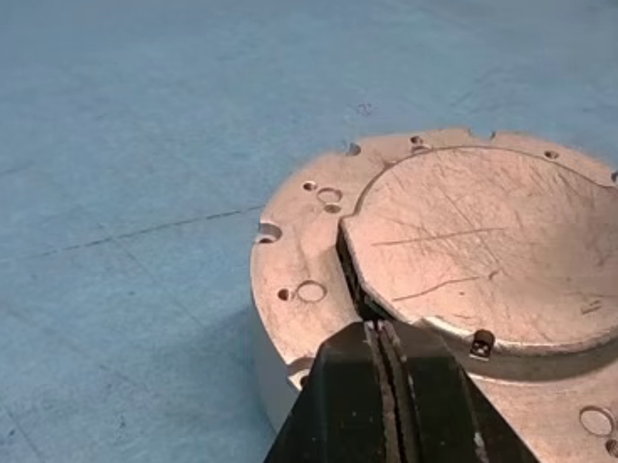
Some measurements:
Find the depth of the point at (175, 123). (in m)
0.217 m

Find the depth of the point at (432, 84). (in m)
0.276 m

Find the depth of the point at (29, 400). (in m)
0.128 m

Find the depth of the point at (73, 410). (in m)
0.128 m

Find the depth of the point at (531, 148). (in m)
0.147 m

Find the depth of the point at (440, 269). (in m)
0.115 m

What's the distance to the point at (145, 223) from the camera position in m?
0.174 m

